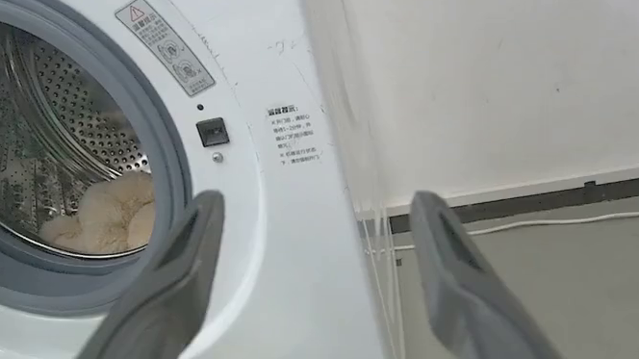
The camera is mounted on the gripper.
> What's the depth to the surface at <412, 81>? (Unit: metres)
~0.862 metres
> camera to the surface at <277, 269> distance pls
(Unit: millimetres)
~407 millimetres
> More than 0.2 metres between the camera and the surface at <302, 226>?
yep
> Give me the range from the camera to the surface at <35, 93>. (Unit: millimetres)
~635 millimetres
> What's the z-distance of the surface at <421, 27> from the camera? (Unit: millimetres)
~818 millimetres
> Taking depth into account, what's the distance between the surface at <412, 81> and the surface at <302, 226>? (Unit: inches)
~21.8 inches
